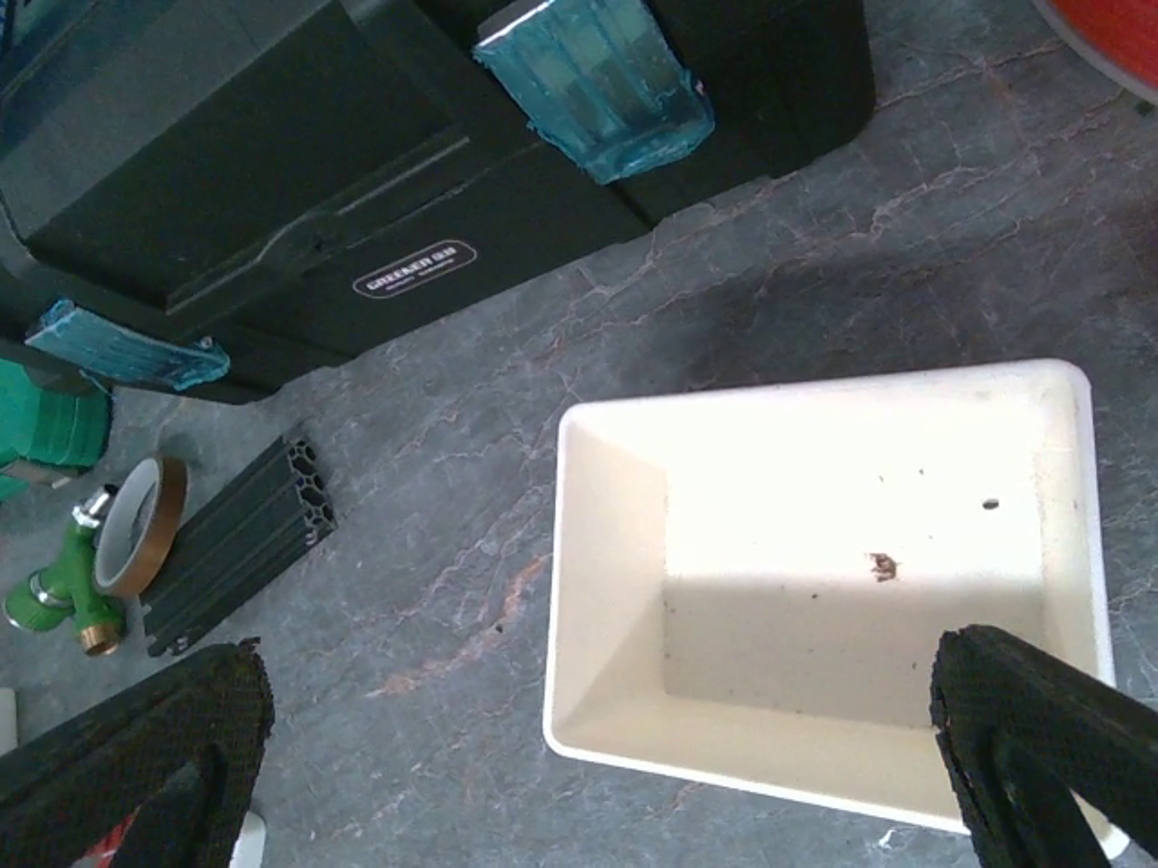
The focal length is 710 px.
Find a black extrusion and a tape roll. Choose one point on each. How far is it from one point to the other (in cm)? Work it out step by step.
Black extrusion: pixel (272, 514), depth ~ 37.8 cm
Tape roll: pixel (131, 570), depth ~ 40.9 cm
Offset across the image ~ 10.4 cm
Depth offset = 40.9 - 37.8 = 3.1 cm
Total distance = sqrt(offset across the image**2 + depth offset**2) = sqrt(10.4**2 + 3.1**2) = 10.9 cm
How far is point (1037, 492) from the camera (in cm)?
21.6
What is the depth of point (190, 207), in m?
0.243
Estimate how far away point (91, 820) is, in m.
0.065
